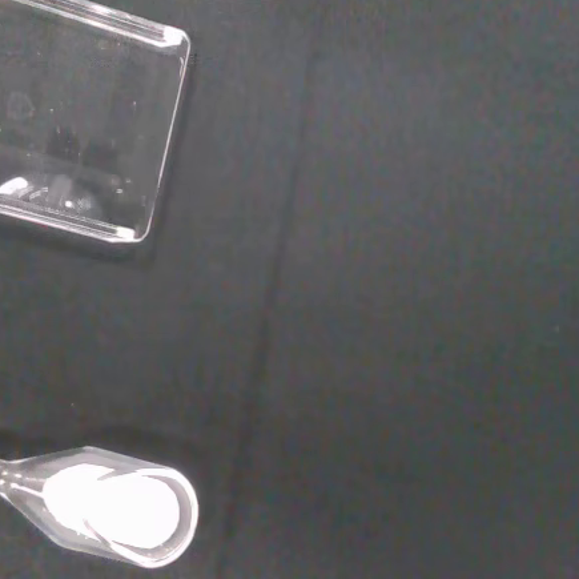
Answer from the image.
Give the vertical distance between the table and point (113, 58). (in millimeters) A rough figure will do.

It's 0 mm up.

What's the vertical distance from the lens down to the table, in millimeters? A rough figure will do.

The camera is at 321 mm.

